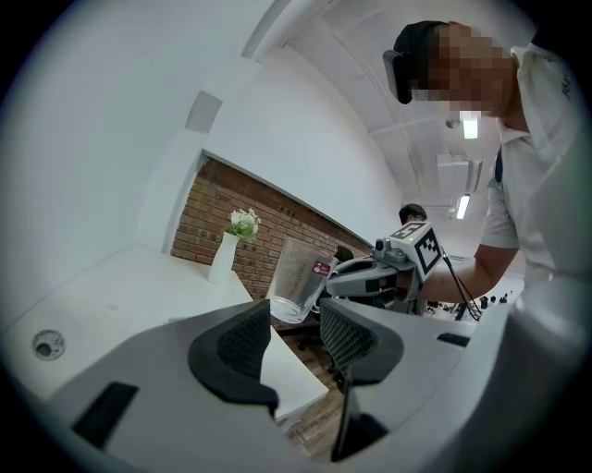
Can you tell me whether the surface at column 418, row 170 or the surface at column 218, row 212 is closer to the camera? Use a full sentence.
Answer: Weighing the surface at column 418, row 170 against the surface at column 218, row 212 for camera distance, the nearer is the surface at column 218, row 212.
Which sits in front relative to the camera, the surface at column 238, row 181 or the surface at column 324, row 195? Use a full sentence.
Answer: Out of the surface at column 238, row 181 and the surface at column 324, row 195, closest to the camera is the surface at column 238, row 181.
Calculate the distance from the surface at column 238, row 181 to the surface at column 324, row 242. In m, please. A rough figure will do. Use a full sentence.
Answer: Measured point to point, the surface at column 238, row 181 and the surface at column 324, row 242 are 1.1 m apart.
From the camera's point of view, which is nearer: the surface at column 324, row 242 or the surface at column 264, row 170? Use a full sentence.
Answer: When the surface at column 324, row 242 and the surface at column 264, row 170 are compared by distance to the camera, the closer is the surface at column 264, row 170.
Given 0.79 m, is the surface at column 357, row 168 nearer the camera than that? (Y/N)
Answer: N
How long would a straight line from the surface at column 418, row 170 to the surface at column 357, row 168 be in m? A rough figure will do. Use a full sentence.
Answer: In the real scene, the surface at column 418, row 170 and the surface at column 357, row 168 are separated by 1.8 m, point to point.
